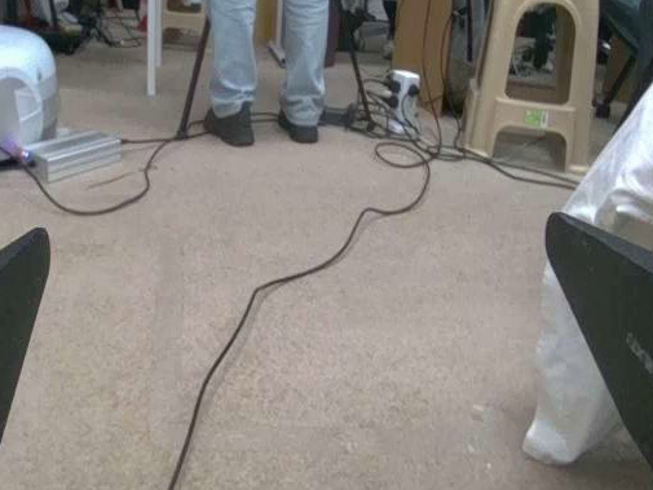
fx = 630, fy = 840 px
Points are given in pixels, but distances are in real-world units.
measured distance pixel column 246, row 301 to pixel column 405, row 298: 30 centimeters
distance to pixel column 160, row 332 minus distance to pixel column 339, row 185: -67 centimeters
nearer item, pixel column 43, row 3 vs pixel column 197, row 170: Pixel column 197, row 170
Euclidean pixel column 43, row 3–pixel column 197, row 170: 168 centimeters
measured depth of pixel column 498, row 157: 199 centimeters
